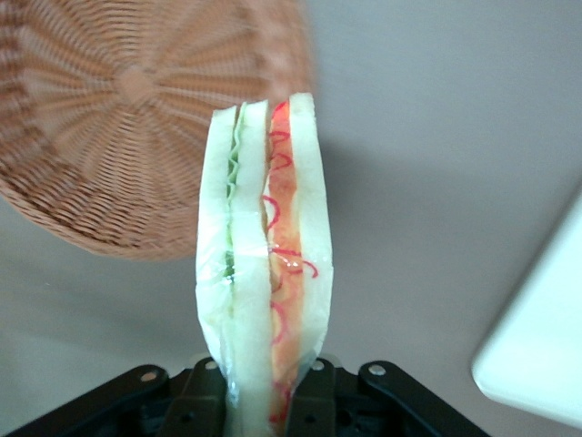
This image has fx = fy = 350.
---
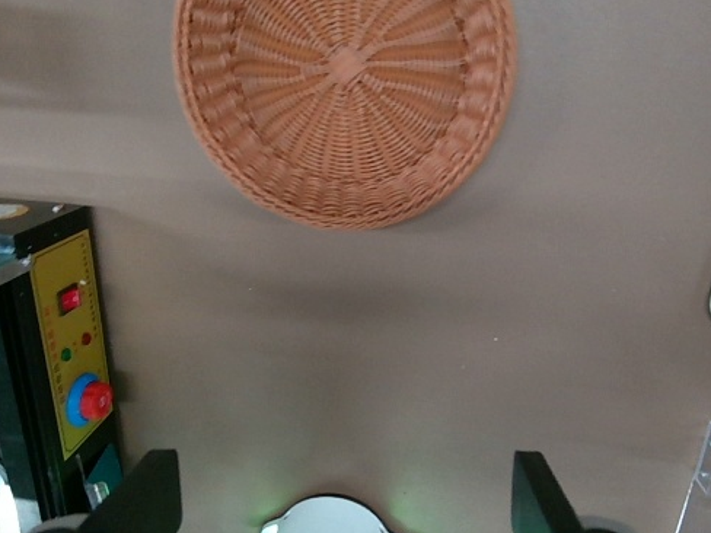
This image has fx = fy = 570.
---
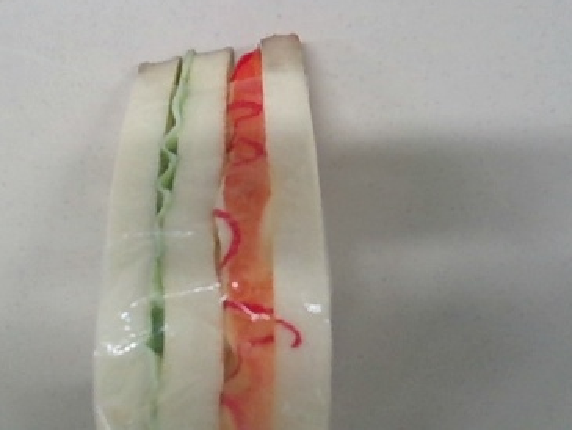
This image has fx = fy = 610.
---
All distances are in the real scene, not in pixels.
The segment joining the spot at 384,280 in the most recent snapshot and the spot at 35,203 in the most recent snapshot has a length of 11.2 cm.
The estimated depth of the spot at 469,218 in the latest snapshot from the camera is 19.2 cm.
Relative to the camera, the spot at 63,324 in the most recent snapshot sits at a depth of 19.6 cm.
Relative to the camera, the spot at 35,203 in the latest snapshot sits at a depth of 18.6 cm.
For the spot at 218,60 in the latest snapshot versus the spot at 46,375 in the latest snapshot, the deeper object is the spot at 46,375 in the latest snapshot.
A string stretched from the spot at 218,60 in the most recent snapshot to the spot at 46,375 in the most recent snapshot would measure 11.9 cm.
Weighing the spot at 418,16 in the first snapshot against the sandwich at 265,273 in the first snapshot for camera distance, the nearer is the sandwich at 265,273 in the first snapshot.
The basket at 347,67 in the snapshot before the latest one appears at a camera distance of 53.2 cm.
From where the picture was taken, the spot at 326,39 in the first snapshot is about 28.6 cm away.
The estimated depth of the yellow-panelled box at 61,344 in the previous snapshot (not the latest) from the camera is 58.9 cm.
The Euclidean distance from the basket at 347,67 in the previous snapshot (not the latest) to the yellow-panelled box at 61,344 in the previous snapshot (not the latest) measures 39.6 cm.
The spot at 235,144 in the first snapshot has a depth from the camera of 15.7 cm.
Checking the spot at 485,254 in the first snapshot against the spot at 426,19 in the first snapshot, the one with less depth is the spot at 426,19 in the first snapshot.
